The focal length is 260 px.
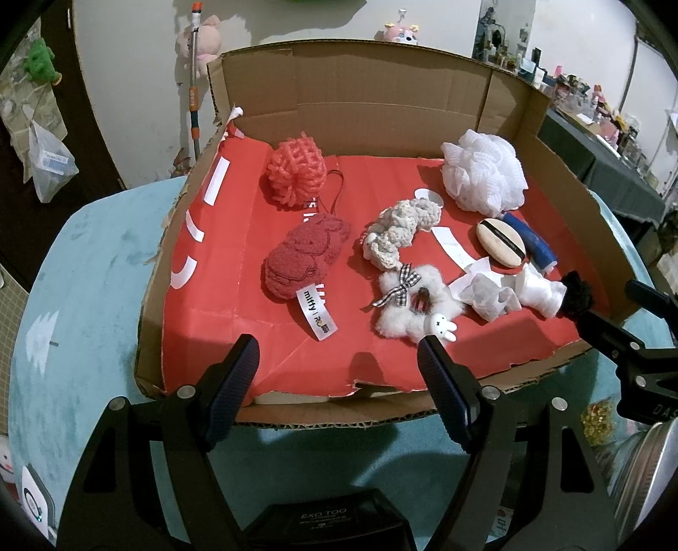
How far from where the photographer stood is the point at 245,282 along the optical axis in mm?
171

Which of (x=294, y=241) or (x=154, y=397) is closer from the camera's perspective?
(x=154, y=397)

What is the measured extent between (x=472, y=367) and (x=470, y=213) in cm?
15.9

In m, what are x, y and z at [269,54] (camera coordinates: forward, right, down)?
(0.176, -0.063, -0.201)

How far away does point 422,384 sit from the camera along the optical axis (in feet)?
0.449

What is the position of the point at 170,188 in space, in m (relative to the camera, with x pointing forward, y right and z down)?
(0.262, -0.203, -0.100)

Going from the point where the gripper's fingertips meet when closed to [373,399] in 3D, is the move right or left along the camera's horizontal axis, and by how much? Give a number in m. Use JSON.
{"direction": "right", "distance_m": 0.020}

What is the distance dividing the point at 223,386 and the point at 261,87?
255 mm

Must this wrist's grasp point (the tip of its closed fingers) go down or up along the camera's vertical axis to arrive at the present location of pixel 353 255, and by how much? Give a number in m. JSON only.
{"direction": "up", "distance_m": 0.046}

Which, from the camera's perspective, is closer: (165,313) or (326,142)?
(165,313)

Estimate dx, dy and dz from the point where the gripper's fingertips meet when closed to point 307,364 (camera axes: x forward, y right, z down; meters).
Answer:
(0.019, -0.017, 0.022)

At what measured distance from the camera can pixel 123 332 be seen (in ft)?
0.512

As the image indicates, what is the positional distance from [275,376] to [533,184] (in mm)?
342

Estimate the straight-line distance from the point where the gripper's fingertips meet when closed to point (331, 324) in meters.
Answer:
0.027

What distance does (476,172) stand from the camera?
0.662 feet

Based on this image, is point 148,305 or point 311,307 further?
point 311,307

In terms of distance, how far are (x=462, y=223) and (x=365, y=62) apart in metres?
0.184

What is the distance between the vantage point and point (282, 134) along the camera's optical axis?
250 millimetres

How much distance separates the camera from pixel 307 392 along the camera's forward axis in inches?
5.31

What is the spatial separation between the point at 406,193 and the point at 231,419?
0.781 feet

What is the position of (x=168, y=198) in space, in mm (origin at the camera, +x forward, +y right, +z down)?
(251, -196, -84)

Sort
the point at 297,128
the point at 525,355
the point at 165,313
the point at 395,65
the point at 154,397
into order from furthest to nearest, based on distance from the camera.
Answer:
the point at 297,128
the point at 395,65
the point at 525,355
the point at 165,313
the point at 154,397

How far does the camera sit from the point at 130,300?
0.173 meters

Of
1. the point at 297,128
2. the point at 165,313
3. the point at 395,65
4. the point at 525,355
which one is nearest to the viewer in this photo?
the point at 165,313

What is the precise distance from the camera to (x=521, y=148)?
250 mm

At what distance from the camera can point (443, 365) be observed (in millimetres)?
85

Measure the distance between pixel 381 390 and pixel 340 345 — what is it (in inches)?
1.58
